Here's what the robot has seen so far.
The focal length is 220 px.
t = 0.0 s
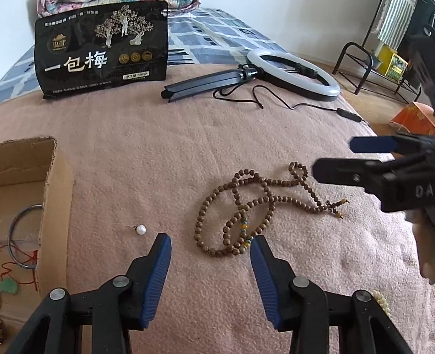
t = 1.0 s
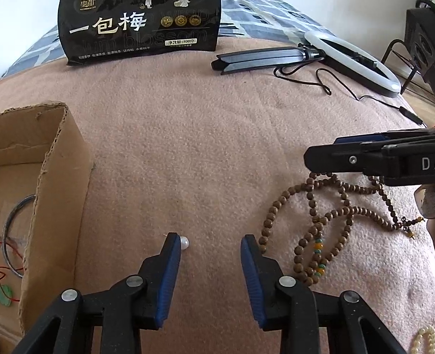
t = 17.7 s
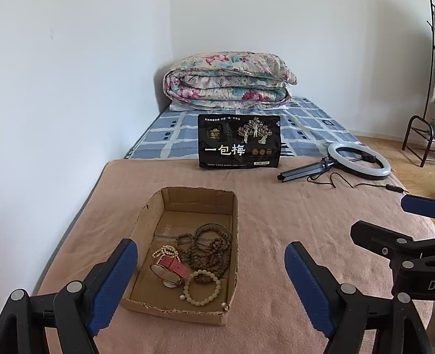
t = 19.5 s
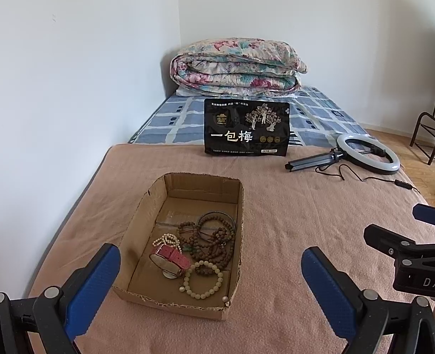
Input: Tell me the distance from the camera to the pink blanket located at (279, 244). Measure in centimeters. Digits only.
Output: 36.5
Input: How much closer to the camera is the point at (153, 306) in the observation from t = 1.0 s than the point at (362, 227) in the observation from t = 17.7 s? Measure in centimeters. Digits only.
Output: 6.3
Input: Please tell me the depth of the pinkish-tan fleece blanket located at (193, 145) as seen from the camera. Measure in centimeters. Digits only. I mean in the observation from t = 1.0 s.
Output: 18.7
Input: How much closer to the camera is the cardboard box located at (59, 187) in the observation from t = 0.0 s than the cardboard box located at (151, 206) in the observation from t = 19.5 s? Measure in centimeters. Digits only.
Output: 24.4
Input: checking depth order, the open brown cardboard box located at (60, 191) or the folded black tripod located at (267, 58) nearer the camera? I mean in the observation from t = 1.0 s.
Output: open brown cardboard box
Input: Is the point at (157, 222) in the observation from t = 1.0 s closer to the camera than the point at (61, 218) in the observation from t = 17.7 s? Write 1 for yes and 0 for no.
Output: 1
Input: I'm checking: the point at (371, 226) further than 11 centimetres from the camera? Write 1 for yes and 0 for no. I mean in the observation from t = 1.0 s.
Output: 1
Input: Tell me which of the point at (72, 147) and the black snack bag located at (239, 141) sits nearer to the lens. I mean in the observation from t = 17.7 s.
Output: point at (72, 147)
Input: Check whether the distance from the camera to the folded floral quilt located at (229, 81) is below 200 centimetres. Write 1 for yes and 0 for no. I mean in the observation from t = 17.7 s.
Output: 1
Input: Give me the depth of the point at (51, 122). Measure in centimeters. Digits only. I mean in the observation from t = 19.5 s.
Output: 35.7
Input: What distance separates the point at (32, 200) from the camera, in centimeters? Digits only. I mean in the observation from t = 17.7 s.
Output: 31.5
